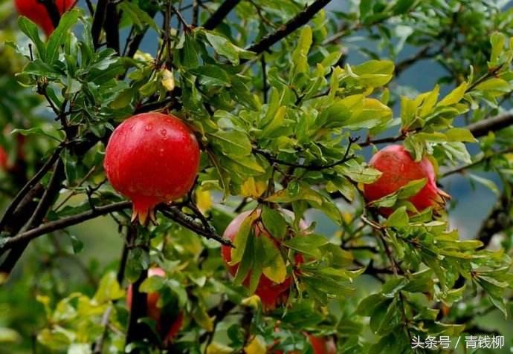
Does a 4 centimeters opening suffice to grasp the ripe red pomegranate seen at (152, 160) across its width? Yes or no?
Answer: no
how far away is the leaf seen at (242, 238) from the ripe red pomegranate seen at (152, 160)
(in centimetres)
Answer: Just about 16.2 centimeters.
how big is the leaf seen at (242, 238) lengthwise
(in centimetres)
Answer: I'd say 5.6 centimeters.
